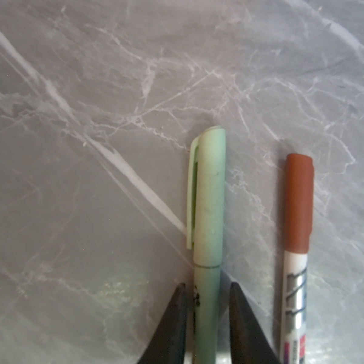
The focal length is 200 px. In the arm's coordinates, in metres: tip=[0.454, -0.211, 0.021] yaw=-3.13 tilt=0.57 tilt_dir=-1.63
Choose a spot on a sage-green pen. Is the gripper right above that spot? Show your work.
Sage-green pen: at (205, 315)
Spot straight below the gripper: (210, 294)
Error right in the picture: about -0.002 m
Error up in the picture: about -0.004 m
Picture right, in the arm's axes = (cos(yaw), sin(yaw)) = (cos(-3.13), sin(-3.13)) = (-1.000, -0.012)
Picture up, in the arm's axes = (-sin(yaw), cos(yaw)) = (0.012, -1.000)
Move = error right * picture right + error up * picture up = -0.002 * (-1.000, -0.012) + (-0.004) * (0.012, -1.000) = (0.002, 0.004) m
New position = tip + move = (0.454, -0.211) + (0.002, 0.004) = (0.456, -0.207) m
Length of the move = sqrt(0.002^2 + 0.004^2) = 0.004 m
Lined up (within 0.02 m)? 0.004 < 0.02, so yes
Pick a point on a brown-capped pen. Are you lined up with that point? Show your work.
Brown-capped pen: at (297, 205)
Spot straight below the gripper: (210, 294)
Error right in the picture: about 0.039 m
Error up in the picture: about 0.039 m
Picture right, in the arm's axes = (cos(yaw), sin(yaw)) = (cos(-3.13), sin(-3.13)) = (-1.000, -0.012)
Picture up, in the arm's axes = (-sin(yaw), cos(yaw)) = (0.012, -1.000)
Move = error right * picture right + error up * picture up = 0.039 * (-1.000, -0.012) + 0.039 * (0.012, -1.000) = (-0.039, -0.039) m
New position = tip + move = (0.454, -0.211) + (-0.039, -0.039) = (0.415, -0.250) m
Length of the move = sqrt((-0.039)^2 + (-0.039)^2) = 0.055 m
Lined up (within 0.02 m)? 0.055 >= 0.02, so no
